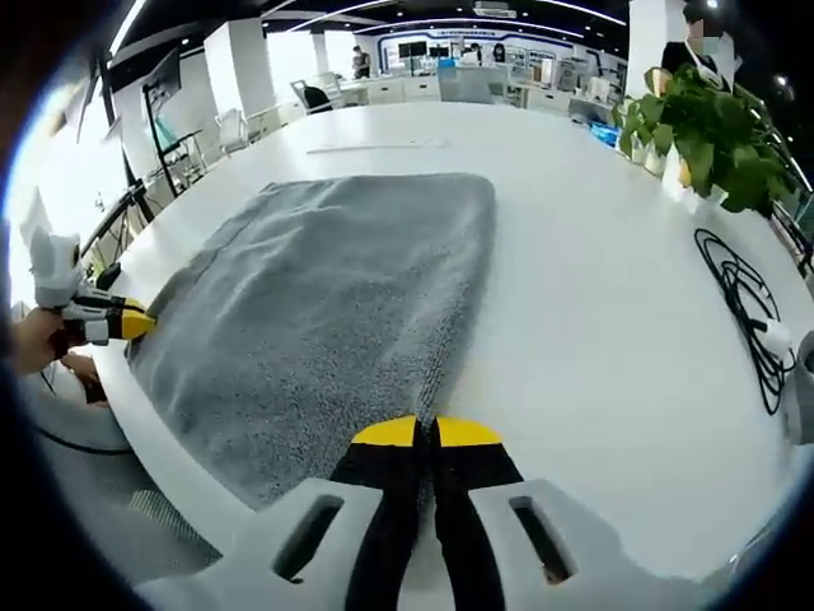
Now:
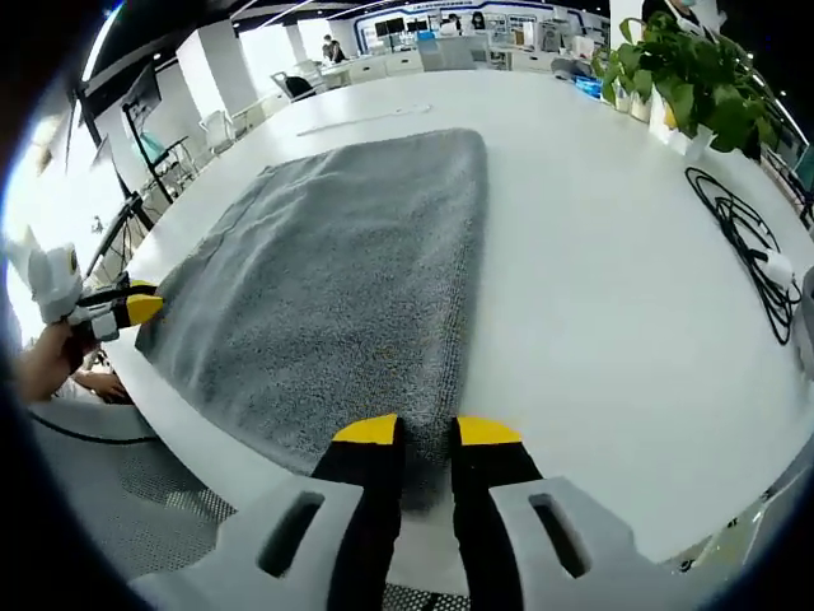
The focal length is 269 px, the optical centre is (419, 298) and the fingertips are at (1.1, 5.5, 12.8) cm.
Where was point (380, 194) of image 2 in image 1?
[382, 238]
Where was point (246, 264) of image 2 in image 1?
[234, 292]
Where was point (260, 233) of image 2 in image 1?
[252, 260]
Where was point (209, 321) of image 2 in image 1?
[192, 347]
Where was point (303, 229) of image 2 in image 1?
[296, 266]
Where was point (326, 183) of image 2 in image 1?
[325, 218]
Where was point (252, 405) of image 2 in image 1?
[229, 448]
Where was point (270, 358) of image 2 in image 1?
[249, 404]
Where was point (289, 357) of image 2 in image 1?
[268, 408]
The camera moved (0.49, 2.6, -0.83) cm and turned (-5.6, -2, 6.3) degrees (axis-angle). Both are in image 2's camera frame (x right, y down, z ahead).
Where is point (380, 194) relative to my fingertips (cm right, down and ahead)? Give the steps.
In image 1: (382, 238)
Lens distortion: too large to triangulate
Depth ~ 24.3 cm
Right of the camera ~ -3.7 cm
Down from the camera ~ -10.0 cm
From the fingertips = (right, down, depth) - fingertips = (-3.7, -10.0, 24.3) - (1.1, 5.5, 12.8) = (-4.8, -15.5, 11.5) cm
Would closing now pinch that exact spot? no
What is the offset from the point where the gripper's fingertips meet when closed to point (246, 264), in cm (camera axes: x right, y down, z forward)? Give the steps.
In image 1: (234, 292)
Lens distortion: too large to triangulate
Depth ~ 21.8 cm
Right of the camera ~ -16.6 cm
Down from the camera ~ -3.3 cm
From the fingertips = (right, down, depth) - fingertips = (-16.6, -3.3, 21.8) - (1.1, 5.5, 12.8) = (-17.7, -8.8, 9.0) cm
Would closing now pinch that exact spot? no
